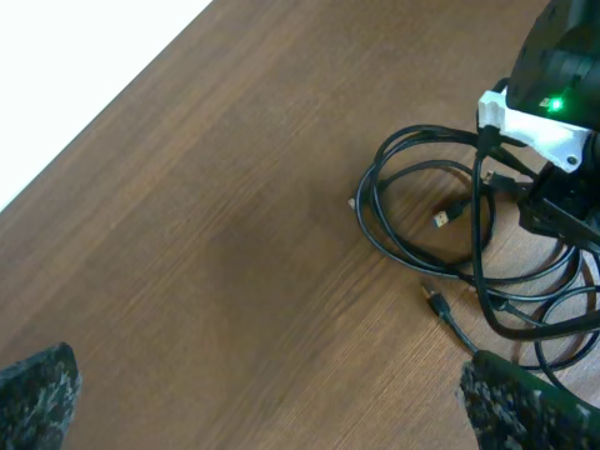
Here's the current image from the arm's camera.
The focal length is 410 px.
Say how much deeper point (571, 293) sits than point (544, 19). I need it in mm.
170mm.
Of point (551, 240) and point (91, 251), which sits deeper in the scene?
Point (91, 251).
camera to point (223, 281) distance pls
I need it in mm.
434mm.
